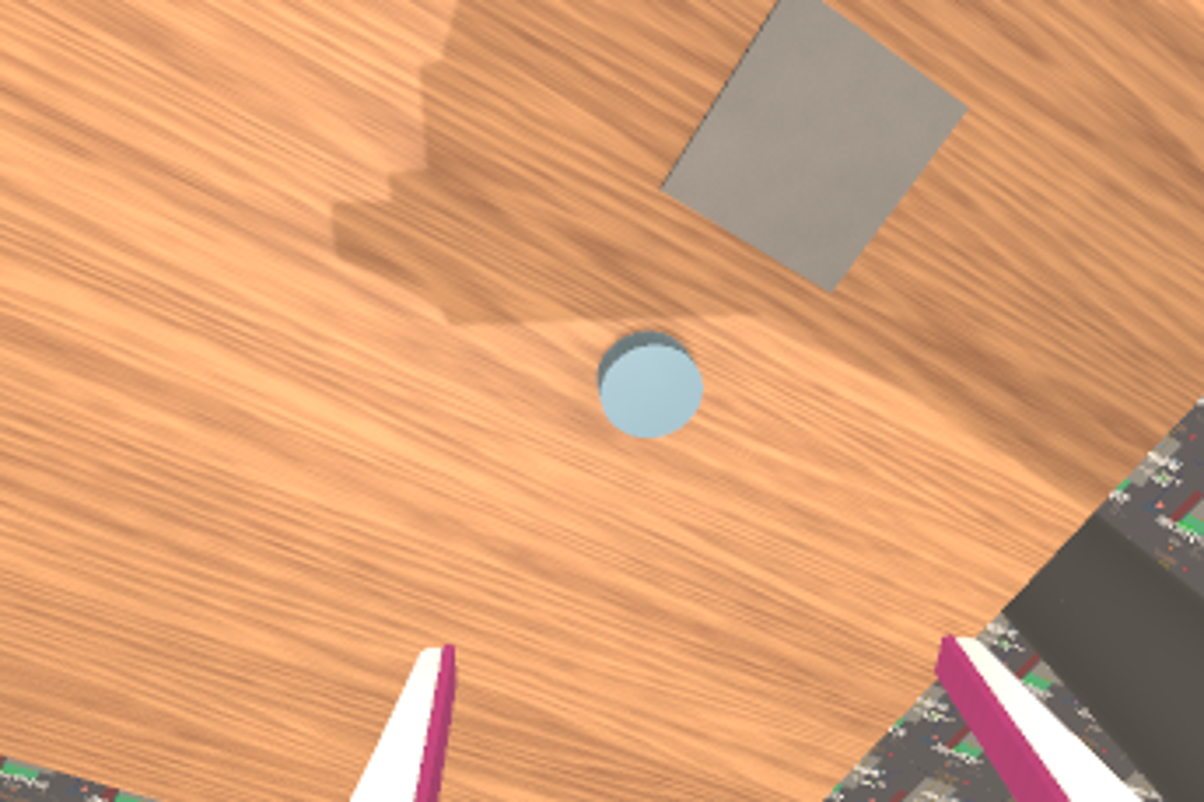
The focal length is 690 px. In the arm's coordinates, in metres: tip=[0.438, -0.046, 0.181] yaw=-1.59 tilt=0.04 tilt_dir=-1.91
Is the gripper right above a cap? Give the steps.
Cap: pixel (649, 383)
Where the gripper would land: (615, 378)
Gap right in the image ≈ 0.010 m
Gap up in the image ≈ -0.002 m
Image right, in the arm's axes = (cos(yaw), sin(yaw)) = (cos(-1.59), sin(-1.59)) = (-0.019, -1.000)
Image up, in the arm's axes = (-sin(yaw), cos(yaw)) = (1.000, -0.019)
Move = gap right × image right + gap up × image up = 0.010 × (-0.019, -1.000) + (-0.002) × (1.000, -0.019) = (-0.002, -0.010) m
Target = tip + move = (0.438, -0.046) + (-0.002, -0.010) = (0.436, -0.056) m
Length of the move = √((-0.002)² + (-0.010)²) = 0.010 m
Lined up (within 0.02 m)? 0.010 < 0.02, so yes
